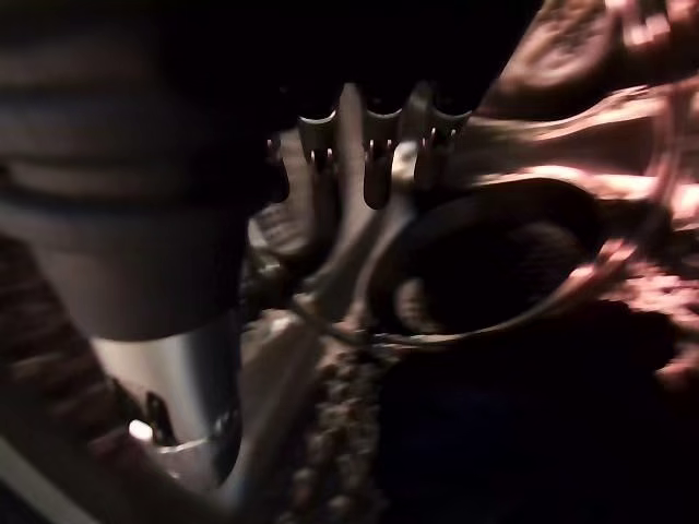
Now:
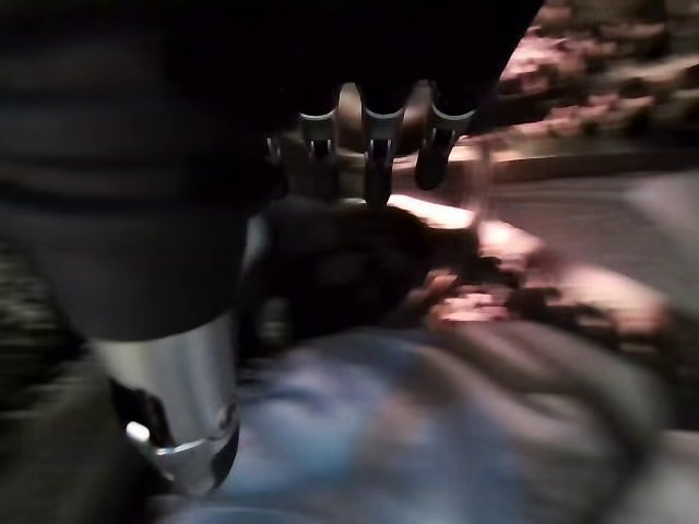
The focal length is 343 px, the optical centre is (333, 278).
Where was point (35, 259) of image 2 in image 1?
on the gripper
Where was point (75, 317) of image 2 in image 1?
on the gripper
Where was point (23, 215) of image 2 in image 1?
on the gripper
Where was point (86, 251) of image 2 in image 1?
on the gripper
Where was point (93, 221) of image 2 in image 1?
on the gripper
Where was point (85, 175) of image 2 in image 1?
on the gripper
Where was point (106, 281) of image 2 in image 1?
on the gripper
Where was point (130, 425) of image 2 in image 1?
on the gripper
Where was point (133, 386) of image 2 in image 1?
on the gripper
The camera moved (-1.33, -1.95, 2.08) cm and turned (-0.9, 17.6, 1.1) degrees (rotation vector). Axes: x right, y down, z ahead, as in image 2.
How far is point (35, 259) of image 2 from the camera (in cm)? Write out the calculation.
In image 1: it moves with the camera, so can't triangulate
Depth ≈ 5.7 cm
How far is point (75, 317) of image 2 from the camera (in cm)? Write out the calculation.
In image 1: it moves with the camera, so can't triangulate
Depth ≈ 6.2 cm
